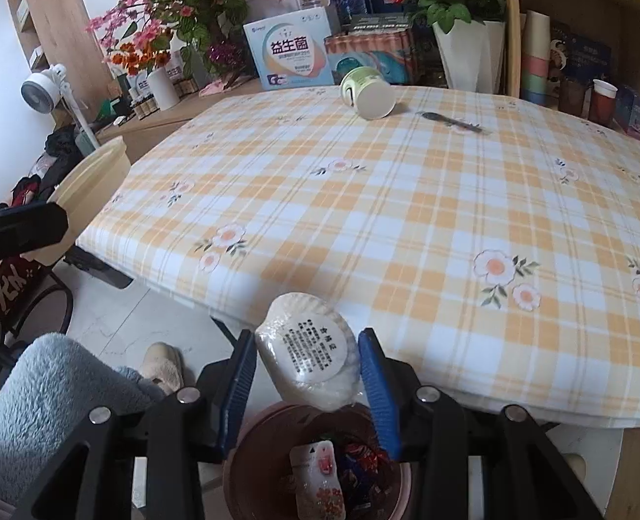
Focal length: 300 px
The range from the camera to the spot at pixel (x=218, y=20) is 86.8 cm.
Taking depth into account, the white shell-shaped wrapped packet at (x=313, y=357) and the slipper at (x=165, y=366) are 73.7 cm apart.
Given the spot at pixel (x=467, y=297) and the slipper at (x=165, y=366), the farther one from the lens is the slipper at (x=165, y=366).
Straight-line distance, the spot at pixel (x=218, y=20) to the spot at pixel (x=132, y=302): 115.6 cm.
The distance from the spot at pixel (x=371, y=310) to the spot at pixel (x=331, y=356) is 11.9 cm.
The straight-line distance between the spot at pixel (x=467, y=297) and the spot at pixel (x=366, y=452) is 45.0 cm.
